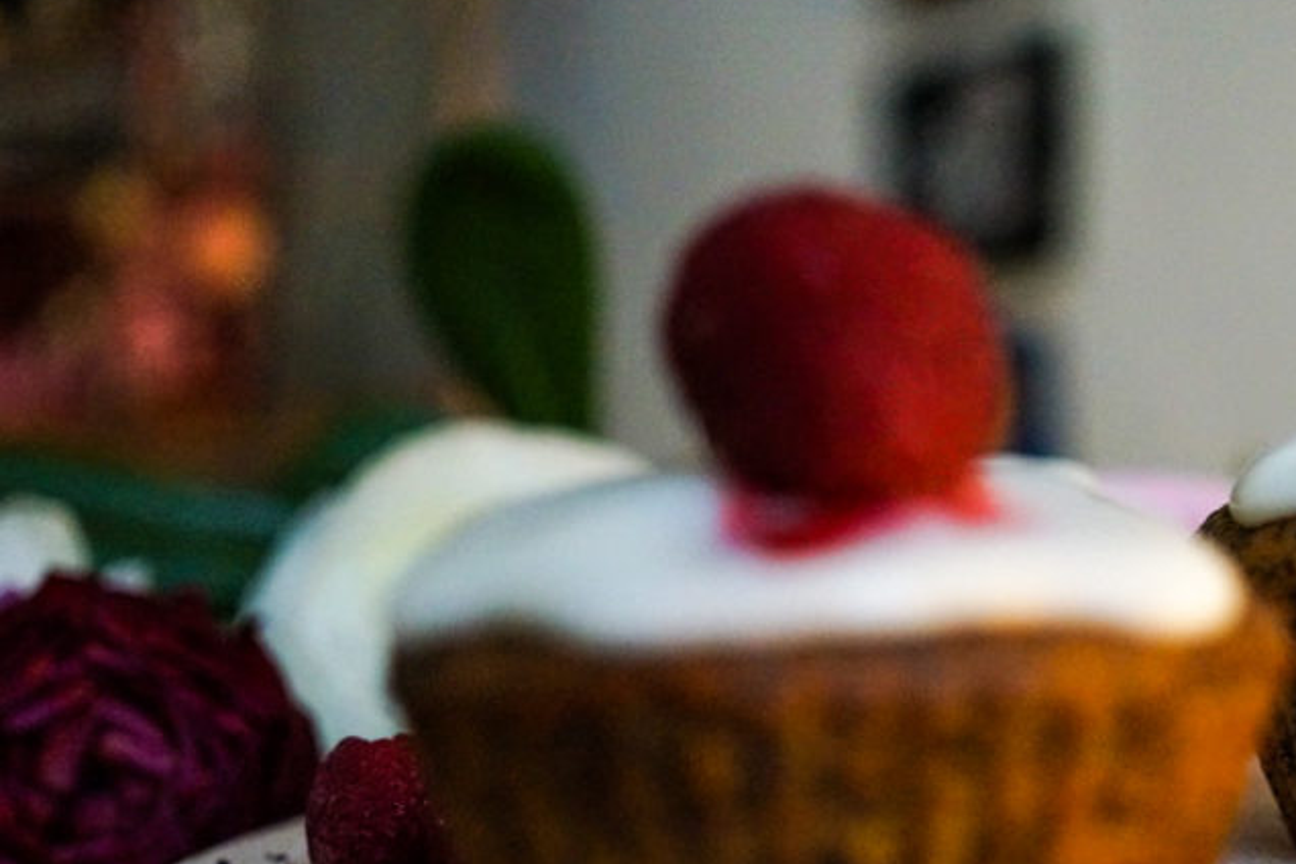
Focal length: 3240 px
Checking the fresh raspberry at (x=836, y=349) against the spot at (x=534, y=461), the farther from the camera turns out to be the spot at (x=534, y=461).
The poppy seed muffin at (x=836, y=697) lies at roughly 24.4 centimetres from the camera.
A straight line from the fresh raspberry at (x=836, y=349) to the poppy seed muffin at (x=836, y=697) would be 2.8 centimetres long.
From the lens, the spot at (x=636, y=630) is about 24.7 centimetres away.
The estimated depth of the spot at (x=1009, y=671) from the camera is 24.6 centimetres.
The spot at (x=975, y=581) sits 24.8 centimetres from the camera.
